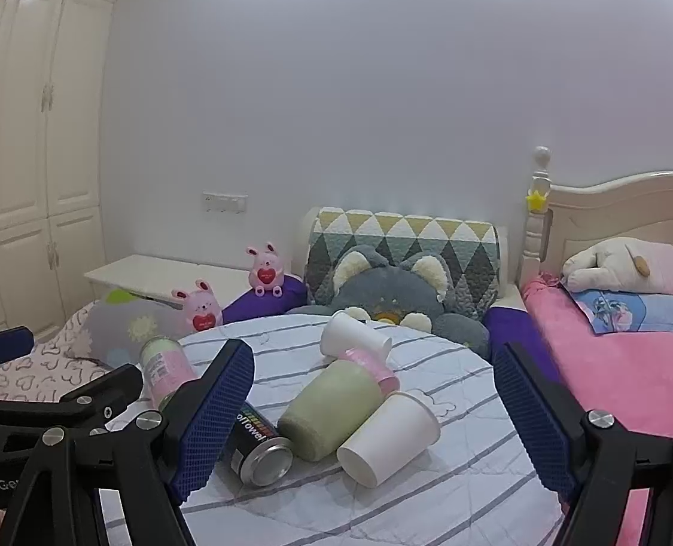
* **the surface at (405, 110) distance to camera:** 4.0 ft
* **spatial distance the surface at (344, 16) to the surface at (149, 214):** 4.3 ft
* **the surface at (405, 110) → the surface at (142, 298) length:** 4.1 ft
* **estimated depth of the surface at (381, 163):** 4.3 ft
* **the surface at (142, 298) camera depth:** 4.4 ft
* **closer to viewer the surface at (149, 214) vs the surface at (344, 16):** the surface at (344, 16)
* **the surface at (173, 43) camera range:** 4.5 ft
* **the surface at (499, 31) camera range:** 3.3 ft
